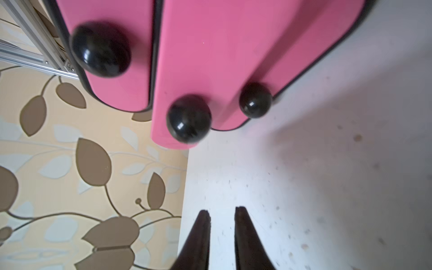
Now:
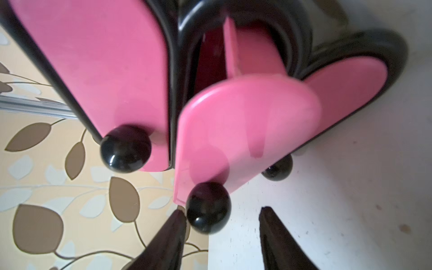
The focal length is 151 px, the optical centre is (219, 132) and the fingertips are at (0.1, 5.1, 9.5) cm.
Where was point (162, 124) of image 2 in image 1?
[145, 29]
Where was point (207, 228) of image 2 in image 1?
[186, 136]
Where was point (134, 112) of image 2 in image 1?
[115, 7]
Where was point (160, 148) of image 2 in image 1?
[140, 70]
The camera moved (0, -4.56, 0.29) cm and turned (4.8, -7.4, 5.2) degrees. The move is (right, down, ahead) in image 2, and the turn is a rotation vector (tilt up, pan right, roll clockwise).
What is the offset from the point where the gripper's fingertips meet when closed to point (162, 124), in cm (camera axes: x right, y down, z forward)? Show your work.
In image 1: (145, 29)
Lens distortion: small
With the camera's turn undone = (145, 29) rotated by (-4.8, 7.4, -5.2) degrees = (163, 57)
Parallax in y = 57 − 124 = -67 px
Pixels from centre = 57 − 132 = -75 px
Depth = (focal length × move down − pixels from centre × move ahead) ÷ parallax = (151 × (-4.56) − (-75) × 0.29) ÷ (-67) = (-688.56 − (-21.75)) ÷ (-67) = -666.81 ÷ (-67) = 10.0 cm
Right of the camera = (x − centre x) × depth ÷ focal length = (162 − 219) × 10.0 ÷ 151 = -3.8 cm
Down from the camera = (y − centre y) × depth ÷ focal length = (124 − 132) × 10.0 ÷ 151 = -0.5 cm
Offset = (right, down, depth) − fingertips = (-3.8, -0.5, 10.0) − (0.1, 5.1, 9.5) = (-3.9, -5.6, 0.5) cm
Would closing now pinch that exact spot? no
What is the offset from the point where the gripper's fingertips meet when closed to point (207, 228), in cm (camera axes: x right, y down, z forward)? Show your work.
In image 1: (186, 136)
Lens distortion: small, but non-square pixels can throw off triangulation
Depth ≈ 8.9 cm
Right of the camera ≈ -0.7 cm
Down from the camera ≈ 5.2 cm
Offset = (right, down, depth) − fingertips = (-0.7, 5.2, 8.9) − (0.1, 5.1, 9.5) = (-0.8, 0.1, -0.6) cm
Would closing now pinch that exact spot? yes
